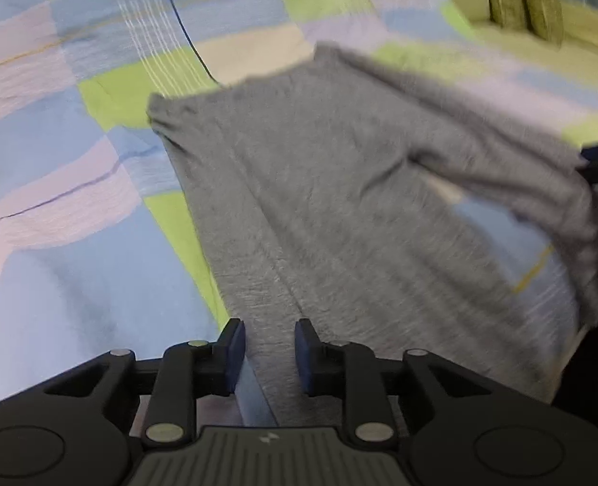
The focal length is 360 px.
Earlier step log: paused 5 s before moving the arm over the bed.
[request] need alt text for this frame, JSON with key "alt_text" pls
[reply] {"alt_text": "A grey garment spread on a multicoloured checked sheet, with a black robot gripper in the foreground"}
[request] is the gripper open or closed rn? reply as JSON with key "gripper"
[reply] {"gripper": "open"}
[request] Estimate the distance that separates the checked sheet near 47,201 and the grey garment near 343,201. In cm, please. A rough figure will do.
[reply] I get 27 cm.
[request] How far is the checked sheet near 47,201 from me, looking through this camera (cm)? A rough figure will do.
[reply] 28 cm, roughly.
[request] Estimate how far the spot at 391,173 lies from the spot at 390,265 in the physical scene. In cm, please. A rough figure will do.
[reply] Close to 8 cm.
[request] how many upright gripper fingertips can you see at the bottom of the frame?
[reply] There are two upright fingertips.
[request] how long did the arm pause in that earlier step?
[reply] 5 s
